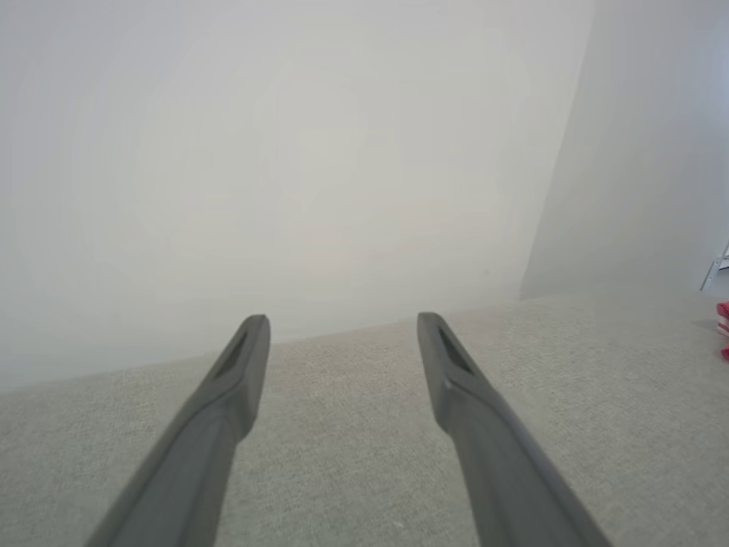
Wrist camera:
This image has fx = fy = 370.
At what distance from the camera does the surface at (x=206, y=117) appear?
Roughly 382 mm.

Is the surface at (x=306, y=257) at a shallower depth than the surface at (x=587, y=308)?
No.

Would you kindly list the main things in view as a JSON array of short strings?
["pale walls", "speckled grey-beige floor", "two grey gripper fingers", "partly visible red and white item"]

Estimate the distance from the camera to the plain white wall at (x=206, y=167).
Roughly 403 mm.

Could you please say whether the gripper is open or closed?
The gripper is open, with a gap between its two fingers.

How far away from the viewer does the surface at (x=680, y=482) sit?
Roughly 201 mm.

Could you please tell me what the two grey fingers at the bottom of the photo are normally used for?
They are normally used for gripping and holding objects.

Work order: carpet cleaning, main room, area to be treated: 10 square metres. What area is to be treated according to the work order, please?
10 square metres

